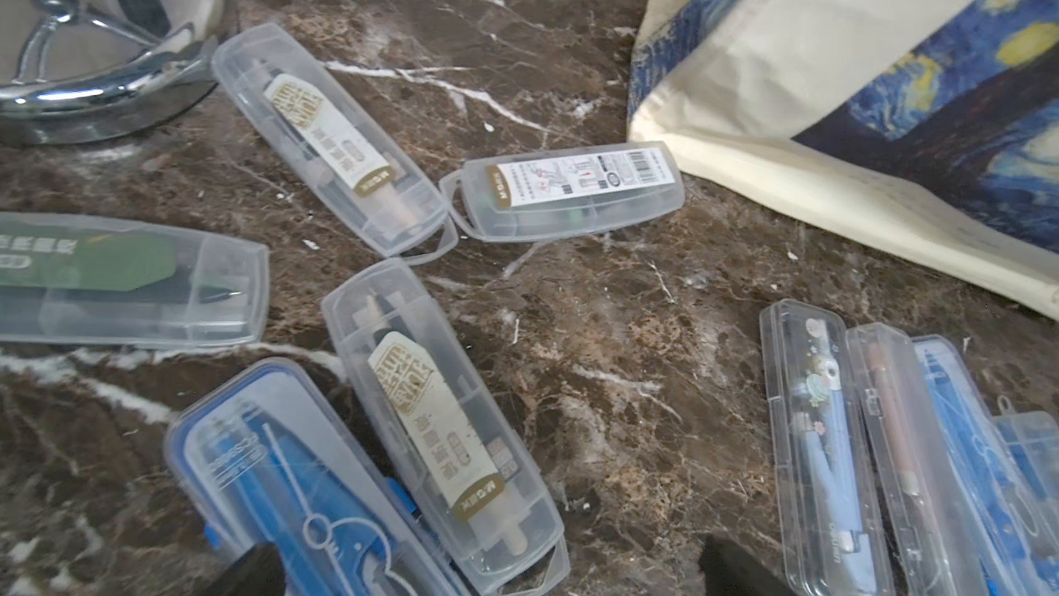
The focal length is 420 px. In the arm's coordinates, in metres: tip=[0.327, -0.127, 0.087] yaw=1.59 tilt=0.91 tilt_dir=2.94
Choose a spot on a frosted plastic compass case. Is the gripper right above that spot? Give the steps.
Frosted plastic compass case: at (833, 540)
Where the gripper would land: (445, 549)
Error right in the picture ≈ 0.177 m
Error up in the picture ≈ 0.000 m
Picture right, in the arm's axes = (cos(yaw), sin(yaw)) = (cos(1.59), sin(1.59)) = (-0.019, 1.000)
Picture up, in the arm's axes = (-sin(yaw), cos(yaw)) = (-1.000, -0.019)
Move = error right × picture right + error up × picture up = 0.177 × (-0.019, 1.000) + 0.000 × (-1.000, -0.019) = (-0.003, 0.177) m
Goal = tip + move = (0.327, -0.127) + (-0.003, 0.177) = (0.324, 0.050) m
Length of the move = √((-0.003)² + 0.177²) = 0.177 m
Lined up (within 0.02 m)? 0.177 ≥ 0.02, so no
